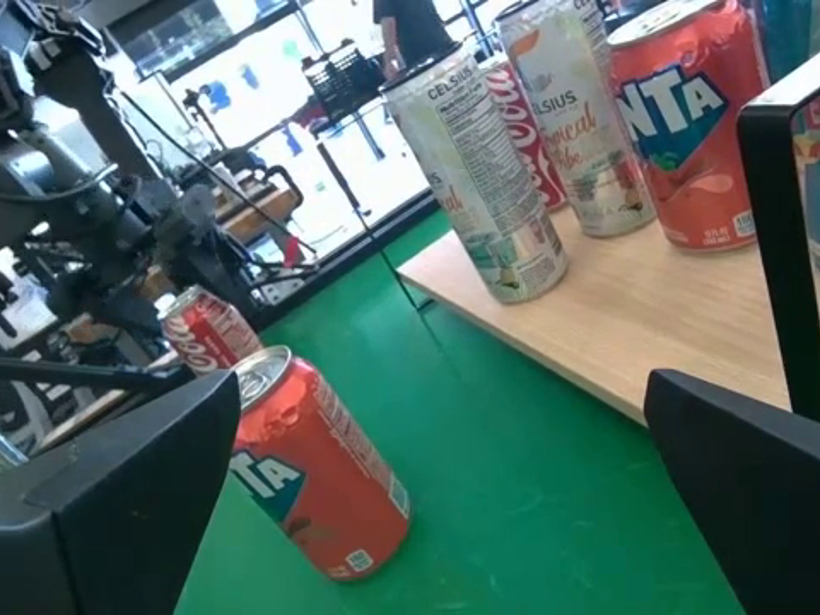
Prompt: State whether the white can @ column 438, row 99 lies to the right or left of the red can @ column 310, row 468 as seen in the image.
[a] right [b] left
Response: [a] right

Prompt: Quick one: in the image, is the white can @ column 438, row 99 down or up from the red can @ column 310, row 468?
[a] up [b] down
Response: [a] up

Prompt: In terms of width, is the red can @ column 310, row 468 smaller than 8cm?
[a] No [b] Yes
Response: [b] Yes

Prompt: Is the white can @ column 438, row 99 under 7cm wide?
[a] No [b] Yes
Response: [b] Yes

